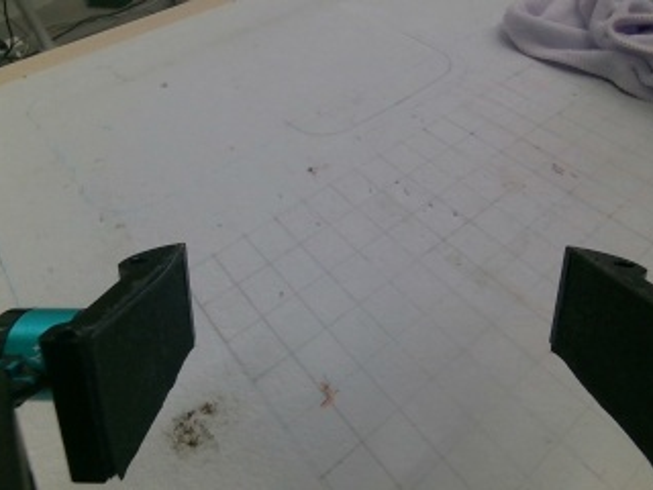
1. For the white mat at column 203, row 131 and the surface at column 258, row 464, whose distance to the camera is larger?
The white mat at column 203, row 131
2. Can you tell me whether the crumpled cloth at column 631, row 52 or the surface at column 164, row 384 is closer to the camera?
The surface at column 164, row 384
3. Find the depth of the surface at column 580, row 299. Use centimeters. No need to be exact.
9cm
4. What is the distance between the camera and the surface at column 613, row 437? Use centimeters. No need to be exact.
17cm
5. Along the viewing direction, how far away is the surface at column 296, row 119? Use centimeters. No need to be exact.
30cm
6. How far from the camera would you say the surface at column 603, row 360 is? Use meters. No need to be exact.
0.08m
